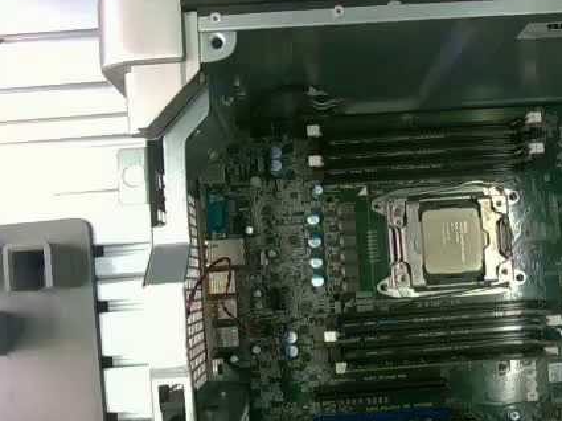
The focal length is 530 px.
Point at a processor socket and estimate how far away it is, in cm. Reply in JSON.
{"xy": [450, 241], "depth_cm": 35.2}
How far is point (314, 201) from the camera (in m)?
0.358
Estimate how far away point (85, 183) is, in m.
0.375
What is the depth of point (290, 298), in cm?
35.6
